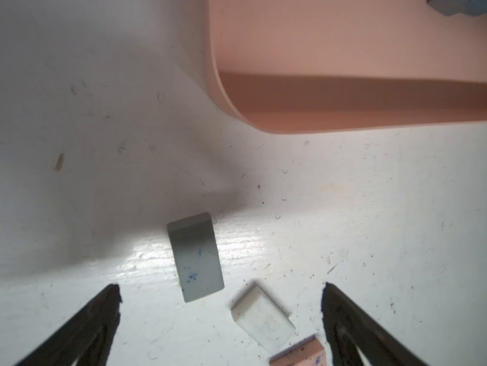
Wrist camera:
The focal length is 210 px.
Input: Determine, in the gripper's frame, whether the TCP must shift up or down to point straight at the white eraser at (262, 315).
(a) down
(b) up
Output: (a) down
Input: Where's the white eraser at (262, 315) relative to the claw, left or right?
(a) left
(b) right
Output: (b) right
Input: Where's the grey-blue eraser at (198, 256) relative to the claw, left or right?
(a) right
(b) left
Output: (b) left
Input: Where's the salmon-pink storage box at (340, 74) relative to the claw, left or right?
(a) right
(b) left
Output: (a) right
